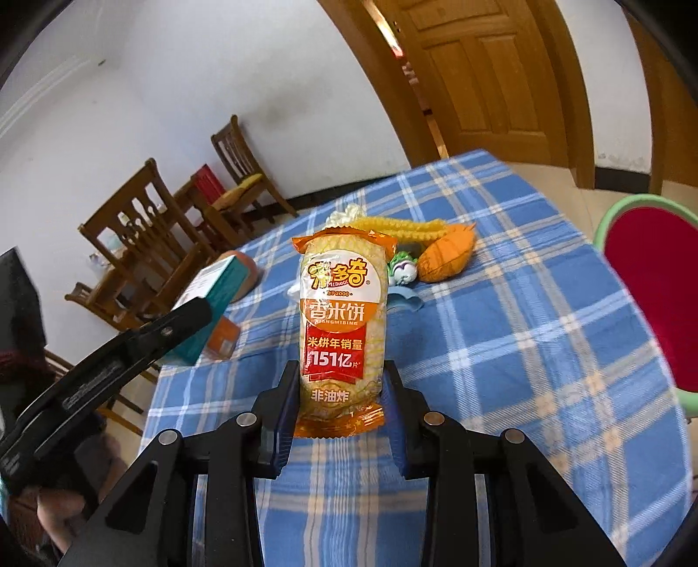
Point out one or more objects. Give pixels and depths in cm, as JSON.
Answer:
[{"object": "rice-cracker packet", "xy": [343, 330], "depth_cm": 10.8}, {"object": "table", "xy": [522, 348], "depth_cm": 14.5}]

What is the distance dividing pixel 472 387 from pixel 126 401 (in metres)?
2.154

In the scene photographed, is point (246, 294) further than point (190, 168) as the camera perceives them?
No

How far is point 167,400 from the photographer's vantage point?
0.966 ft

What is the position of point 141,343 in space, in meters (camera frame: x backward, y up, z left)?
(-0.095, -0.020, 0.090)

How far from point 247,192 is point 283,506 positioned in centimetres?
177.2

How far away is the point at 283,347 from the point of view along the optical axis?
25.1 centimetres

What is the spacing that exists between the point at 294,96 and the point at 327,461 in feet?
5.404

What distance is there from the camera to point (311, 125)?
4.397 ft

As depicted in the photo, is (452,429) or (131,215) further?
(131,215)

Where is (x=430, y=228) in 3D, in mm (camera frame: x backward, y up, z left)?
(-210, 58, -72)

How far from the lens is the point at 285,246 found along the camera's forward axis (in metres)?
0.397

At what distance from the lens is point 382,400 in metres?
0.104

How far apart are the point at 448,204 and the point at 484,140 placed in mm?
1385

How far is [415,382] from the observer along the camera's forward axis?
0.169m

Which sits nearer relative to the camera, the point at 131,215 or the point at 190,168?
the point at 131,215

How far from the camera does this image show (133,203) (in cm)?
76.8

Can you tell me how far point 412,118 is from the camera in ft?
3.653
